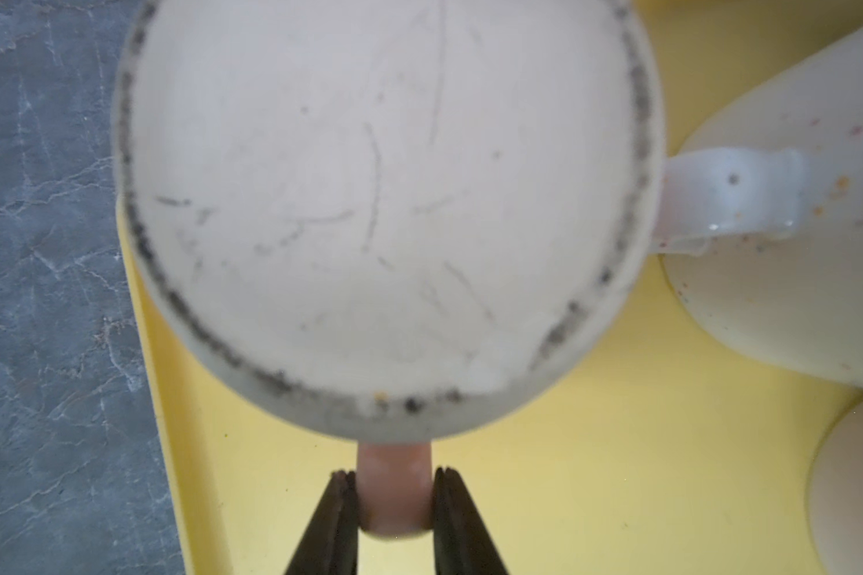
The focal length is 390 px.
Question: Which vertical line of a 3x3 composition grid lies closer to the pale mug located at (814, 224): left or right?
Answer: right

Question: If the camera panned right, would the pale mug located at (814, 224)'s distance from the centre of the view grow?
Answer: no

